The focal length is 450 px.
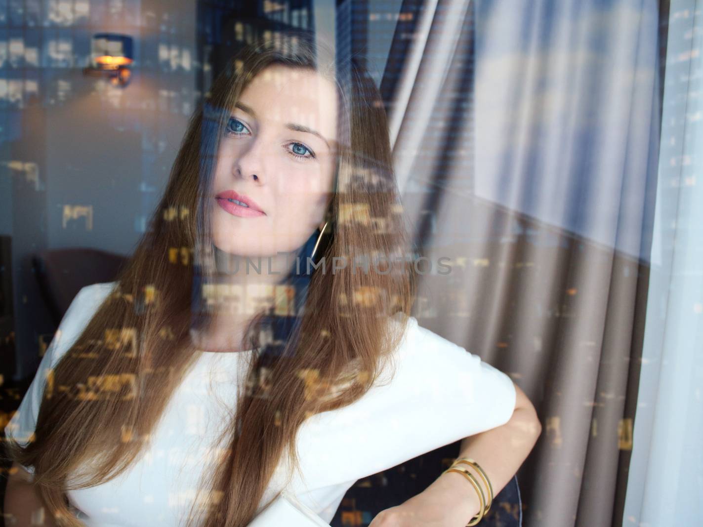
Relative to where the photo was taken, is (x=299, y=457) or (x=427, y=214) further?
(x=427, y=214)

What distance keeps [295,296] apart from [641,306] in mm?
533

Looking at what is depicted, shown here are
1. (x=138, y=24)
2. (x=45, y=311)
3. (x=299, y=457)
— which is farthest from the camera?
(x=138, y=24)

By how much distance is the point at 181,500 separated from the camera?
0.54 m

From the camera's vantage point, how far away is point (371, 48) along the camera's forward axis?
2.55 ft

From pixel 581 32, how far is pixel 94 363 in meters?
0.92

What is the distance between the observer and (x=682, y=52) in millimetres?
681

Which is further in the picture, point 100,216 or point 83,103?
point 83,103

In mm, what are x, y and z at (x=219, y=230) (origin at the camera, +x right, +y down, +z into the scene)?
(-177, -44, 597)

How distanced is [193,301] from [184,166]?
7.9 inches

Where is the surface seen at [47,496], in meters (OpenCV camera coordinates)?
(-0.39, 0.30, 0.56)

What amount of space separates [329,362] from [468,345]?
0.33 m

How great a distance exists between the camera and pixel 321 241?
63 cm

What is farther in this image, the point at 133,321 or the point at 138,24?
the point at 138,24

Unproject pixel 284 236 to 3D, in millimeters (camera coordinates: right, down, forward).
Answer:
(-91, -36, 608)

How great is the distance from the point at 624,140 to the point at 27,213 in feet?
4.92

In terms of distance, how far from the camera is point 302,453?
0.56 metres

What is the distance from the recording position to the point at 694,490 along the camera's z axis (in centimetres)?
66

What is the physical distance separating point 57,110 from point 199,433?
58.1 inches

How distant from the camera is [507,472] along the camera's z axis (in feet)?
1.94

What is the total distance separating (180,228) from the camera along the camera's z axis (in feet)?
2.16

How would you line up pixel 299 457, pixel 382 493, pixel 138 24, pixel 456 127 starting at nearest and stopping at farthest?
pixel 299 457 < pixel 382 493 < pixel 456 127 < pixel 138 24

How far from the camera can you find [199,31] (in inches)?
55.3
